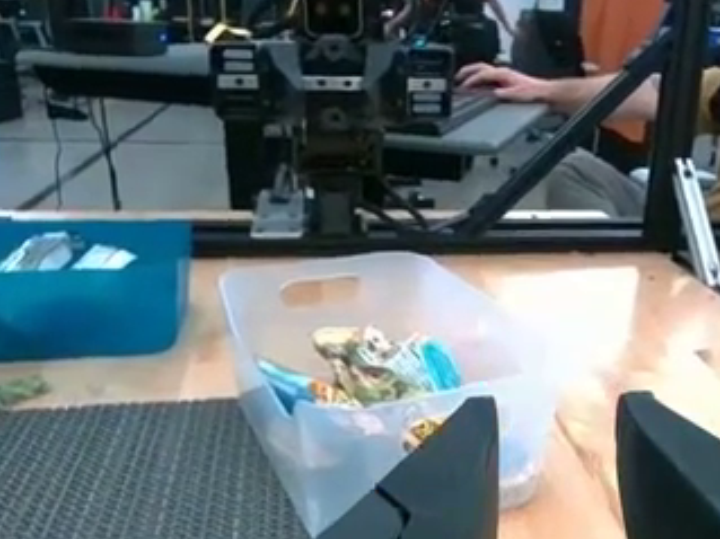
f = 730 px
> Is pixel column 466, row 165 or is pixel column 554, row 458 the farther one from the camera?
Pixel column 466, row 165
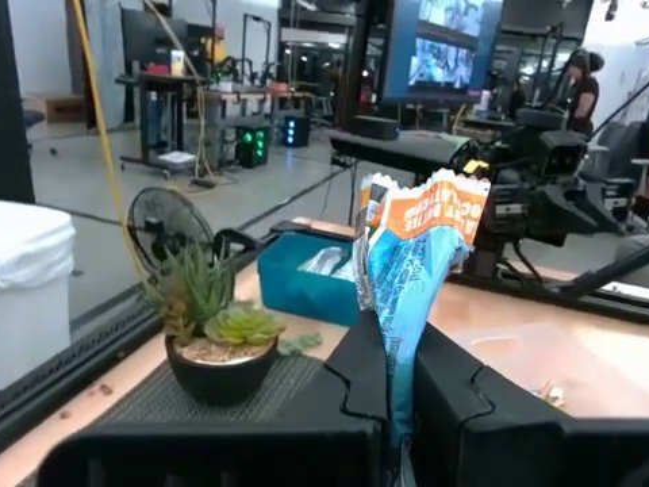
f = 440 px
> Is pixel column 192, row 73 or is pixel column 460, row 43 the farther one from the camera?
Pixel column 192, row 73
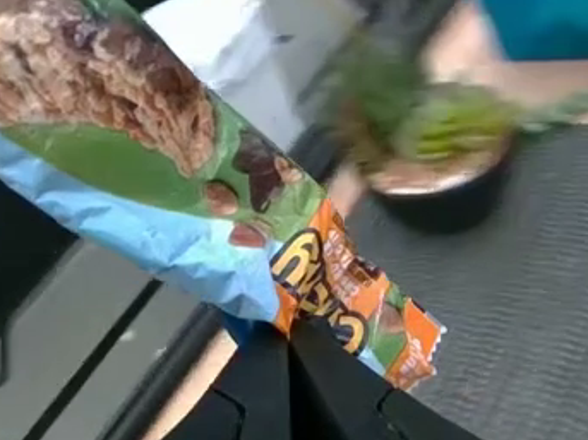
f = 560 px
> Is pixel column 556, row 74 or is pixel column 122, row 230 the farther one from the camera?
Pixel column 556, row 74
